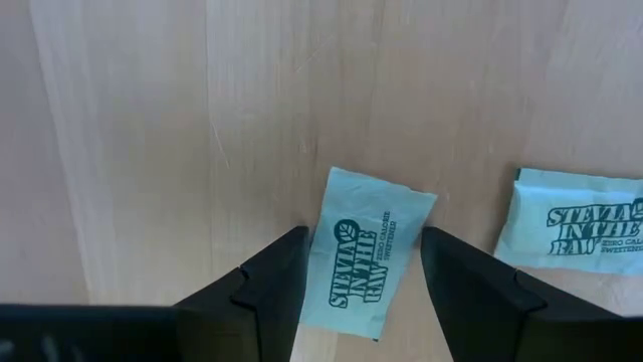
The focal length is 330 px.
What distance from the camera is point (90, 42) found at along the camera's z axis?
9.1 centimetres

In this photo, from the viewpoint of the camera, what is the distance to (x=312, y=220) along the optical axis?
0.355 ft

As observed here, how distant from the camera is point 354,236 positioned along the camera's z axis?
0.360 feet

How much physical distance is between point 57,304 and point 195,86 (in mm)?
101

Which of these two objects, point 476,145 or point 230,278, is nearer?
point 230,278

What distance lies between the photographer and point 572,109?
0.309ft

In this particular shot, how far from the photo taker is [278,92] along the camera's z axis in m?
0.094

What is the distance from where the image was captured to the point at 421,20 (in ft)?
0.286

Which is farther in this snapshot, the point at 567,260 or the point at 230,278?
the point at 567,260

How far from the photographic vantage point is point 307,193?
4.13 inches

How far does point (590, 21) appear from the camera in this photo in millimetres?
86

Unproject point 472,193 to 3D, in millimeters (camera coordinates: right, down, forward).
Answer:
(48, 3, 104)

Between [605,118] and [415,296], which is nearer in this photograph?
[605,118]

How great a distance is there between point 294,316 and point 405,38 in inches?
3.19

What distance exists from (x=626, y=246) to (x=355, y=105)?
105 mm

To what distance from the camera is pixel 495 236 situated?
10.9 centimetres

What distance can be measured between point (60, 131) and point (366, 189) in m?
0.097

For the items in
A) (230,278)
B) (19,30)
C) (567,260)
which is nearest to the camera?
(230,278)

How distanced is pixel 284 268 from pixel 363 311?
58 millimetres

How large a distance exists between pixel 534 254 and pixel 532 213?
1.6 cm

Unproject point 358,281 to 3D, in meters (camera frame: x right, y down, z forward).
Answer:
(0.012, 0.034, 0.116)

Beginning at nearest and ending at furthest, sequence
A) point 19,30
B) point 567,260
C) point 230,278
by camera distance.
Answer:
point 230,278, point 19,30, point 567,260

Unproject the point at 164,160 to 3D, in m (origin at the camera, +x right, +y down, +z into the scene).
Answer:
(-0.050, -0.008, 0.102)
